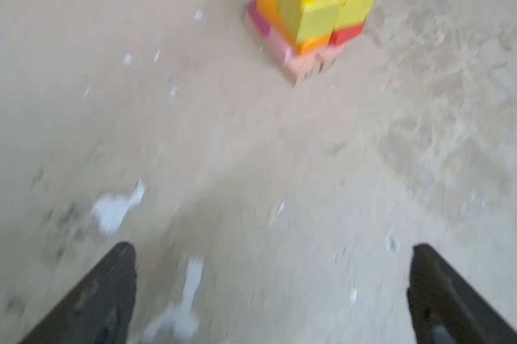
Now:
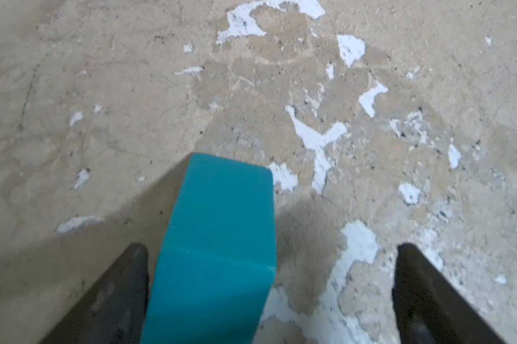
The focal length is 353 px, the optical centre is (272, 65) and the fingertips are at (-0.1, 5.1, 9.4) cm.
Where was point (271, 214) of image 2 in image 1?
out of view
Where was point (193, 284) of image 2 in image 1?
out of view
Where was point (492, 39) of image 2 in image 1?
[357, 292]
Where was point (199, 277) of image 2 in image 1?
out of view
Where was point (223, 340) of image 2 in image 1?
out of view
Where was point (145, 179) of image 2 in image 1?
out of view
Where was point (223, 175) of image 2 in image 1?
out of view
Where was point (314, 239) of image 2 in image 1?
out of view
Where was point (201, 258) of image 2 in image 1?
out of view
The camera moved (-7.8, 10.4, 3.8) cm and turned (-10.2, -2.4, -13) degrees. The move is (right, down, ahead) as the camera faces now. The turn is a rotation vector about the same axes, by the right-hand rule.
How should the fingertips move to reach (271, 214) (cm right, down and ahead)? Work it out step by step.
In image 1: out of view, so can't triangulate
Depth: about 9.9 cm
Right of the camera: about 0.0 cm
Down from the camera: about 3.9 cm
Offset = (right, down, depth) - fingertips = (0.0, 3.9, 9.9) - (-0.1, 5.1, 9.4) = (0.1, -1.2, 0.5) cm
If I closed now, would that point be between the fingertips? maybe
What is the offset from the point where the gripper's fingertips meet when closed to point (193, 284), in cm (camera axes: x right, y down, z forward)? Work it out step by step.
In image 1: out of view, so can't triangulate
Depth: about 8.4 cm
Right of the camera: about -1.9 cm
Down from the camera: about 4.9 cm
Offset = (right, down, depth) - fingertips = (-1.9, 4.9, 8.4) - (-0.1, 5.1, 9.4) = (-1.8, -0.2, -1.0) cm
If I closed now, would that point be between the fingertips? yes
